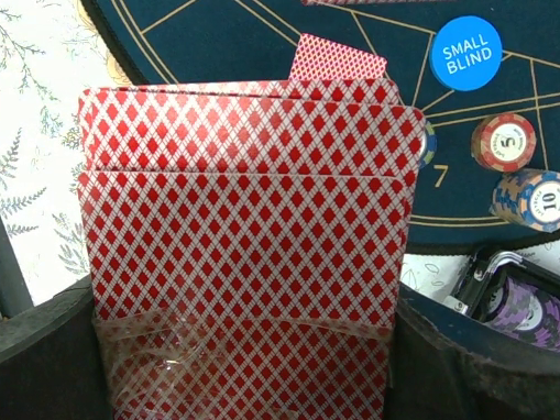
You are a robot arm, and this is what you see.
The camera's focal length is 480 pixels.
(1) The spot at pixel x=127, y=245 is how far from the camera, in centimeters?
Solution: About 9.5 centimeters.
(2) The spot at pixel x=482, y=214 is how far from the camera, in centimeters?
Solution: About 36.2 centimeters.
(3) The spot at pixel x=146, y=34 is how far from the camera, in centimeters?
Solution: About 30.7 centimeters.
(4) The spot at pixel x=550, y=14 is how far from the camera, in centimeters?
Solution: About 34.5 centimeters.
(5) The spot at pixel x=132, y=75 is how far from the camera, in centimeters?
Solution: About 31.1 centimeters.
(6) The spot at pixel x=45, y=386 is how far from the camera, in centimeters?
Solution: About 7.5 centimeters.
